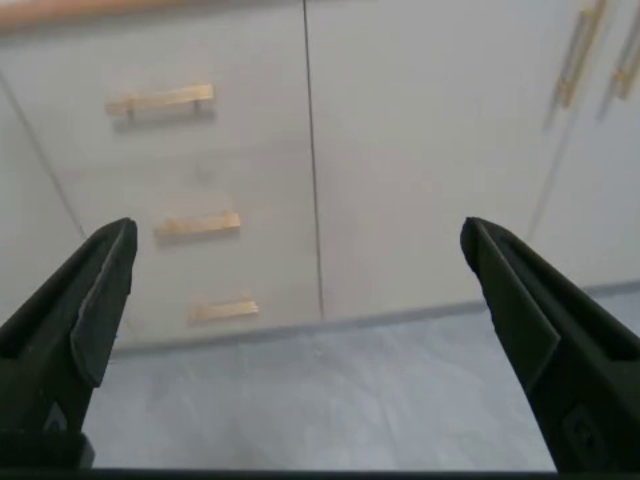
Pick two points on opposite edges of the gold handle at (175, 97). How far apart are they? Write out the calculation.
Physical span ≈ 15.8 cm
Endpoints: (105, 105), (214, 93)
Span in pixels = √((214 − 105)² + (105 − 93)²) = 110 px
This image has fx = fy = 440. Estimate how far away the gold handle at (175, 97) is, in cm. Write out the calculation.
Distance = focal length × physical span / span in pixels = 440 × 15.8 / 110 = 63.2 cm
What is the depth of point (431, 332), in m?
1.035
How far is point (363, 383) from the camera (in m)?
0.976
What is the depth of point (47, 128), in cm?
63.9
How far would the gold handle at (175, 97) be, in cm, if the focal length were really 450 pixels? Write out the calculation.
Distance = focal length × physical span / span in pixels = 450 × 15.8 / 110 = 64.6 cm
